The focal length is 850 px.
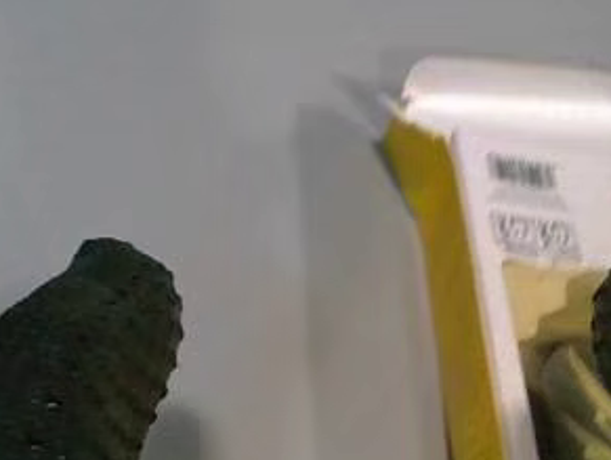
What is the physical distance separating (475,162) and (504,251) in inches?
0.92

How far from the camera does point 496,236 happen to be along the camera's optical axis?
17.5 centimetres

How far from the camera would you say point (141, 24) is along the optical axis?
7.94 inches

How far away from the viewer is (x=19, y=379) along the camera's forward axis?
0.071 metres

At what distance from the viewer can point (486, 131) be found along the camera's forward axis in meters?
0.200

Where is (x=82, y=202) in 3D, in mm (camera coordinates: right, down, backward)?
(-44, -5, -168)

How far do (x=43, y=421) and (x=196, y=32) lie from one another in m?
0.155

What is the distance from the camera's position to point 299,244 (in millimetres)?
189

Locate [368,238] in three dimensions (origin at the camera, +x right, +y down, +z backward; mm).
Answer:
(15, 2, -200)

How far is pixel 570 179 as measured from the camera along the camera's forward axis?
19.1 cm

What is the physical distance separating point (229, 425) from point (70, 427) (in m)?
0.090

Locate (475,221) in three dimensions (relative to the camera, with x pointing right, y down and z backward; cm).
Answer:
(3.5, -0.2, -17.6)

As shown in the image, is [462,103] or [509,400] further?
[462,103]

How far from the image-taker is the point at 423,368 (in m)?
0.186

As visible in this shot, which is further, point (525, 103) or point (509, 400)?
point (525, 103)

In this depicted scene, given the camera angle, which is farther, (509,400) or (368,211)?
(368,211)

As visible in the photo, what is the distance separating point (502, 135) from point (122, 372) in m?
0.135

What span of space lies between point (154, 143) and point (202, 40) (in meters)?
0.038

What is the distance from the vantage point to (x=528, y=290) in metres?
0.169

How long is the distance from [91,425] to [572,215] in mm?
136

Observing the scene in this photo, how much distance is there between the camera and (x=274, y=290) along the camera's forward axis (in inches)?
7.04
